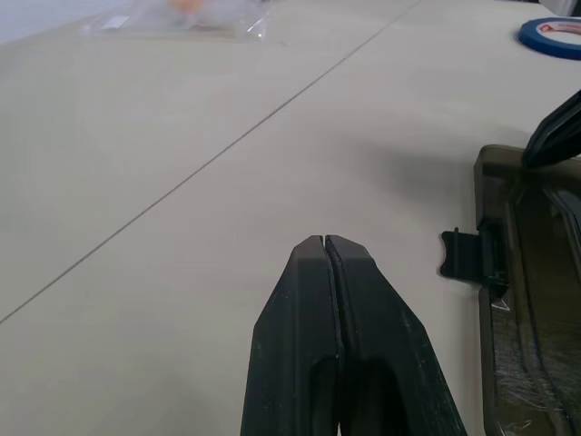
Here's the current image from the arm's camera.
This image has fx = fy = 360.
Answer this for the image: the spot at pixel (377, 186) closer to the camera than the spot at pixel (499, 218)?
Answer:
no
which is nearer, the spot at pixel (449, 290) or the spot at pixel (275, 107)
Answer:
The spot at pixel (449, 290), I think.
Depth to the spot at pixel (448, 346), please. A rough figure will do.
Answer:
Close to 16 centimetres.
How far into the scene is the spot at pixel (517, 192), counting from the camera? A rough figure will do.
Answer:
The camera is 22 centimetres from the spot at pixel (517, 192).
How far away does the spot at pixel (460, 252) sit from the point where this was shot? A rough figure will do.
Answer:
That's 19 centimetres.
